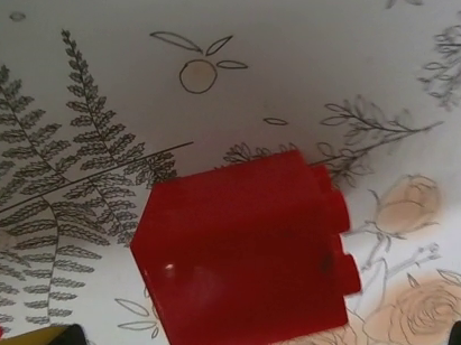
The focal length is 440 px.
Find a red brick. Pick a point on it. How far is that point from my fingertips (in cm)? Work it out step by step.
Where the fingertips would meet: at (266, 344), depth ≈ 9.4 cm
Red brick: at (237, 257), depth ≈ 8.4 cm
Forward = object depth - fingertip depth = 8.4 - 9.4 = -1.0 cm
Right of the fingertips ≈ -0.6 cm
Down from the fingertips ≈ -2.0 cm
Straight-line distance = sqrt(forward^2 + right^2 + down^2) = sqrt((-1.0)^2 + (-0.6)^2 + (-2.0)^2) = 2.3 cm
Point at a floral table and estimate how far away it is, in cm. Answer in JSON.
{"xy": [266, 16], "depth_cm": 9.8}
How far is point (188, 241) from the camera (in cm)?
8.3
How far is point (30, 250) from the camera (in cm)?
11.6
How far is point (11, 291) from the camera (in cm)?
12.0
